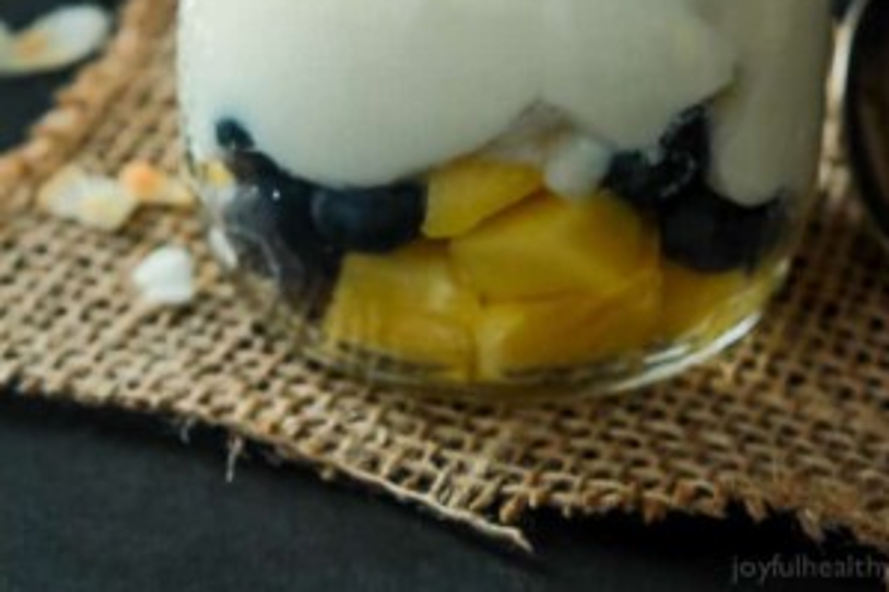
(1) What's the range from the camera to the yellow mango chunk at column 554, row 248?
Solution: 504 millimetres
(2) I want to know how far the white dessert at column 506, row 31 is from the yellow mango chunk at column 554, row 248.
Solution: 26 millimetres
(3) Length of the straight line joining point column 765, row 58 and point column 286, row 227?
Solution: 59 millimetres
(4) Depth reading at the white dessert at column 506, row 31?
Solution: 498 millimetres
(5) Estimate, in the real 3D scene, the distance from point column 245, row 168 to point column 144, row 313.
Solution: 34 millimetres
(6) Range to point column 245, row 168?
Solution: 521 millimetres
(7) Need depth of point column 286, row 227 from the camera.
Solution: 518 millimetres
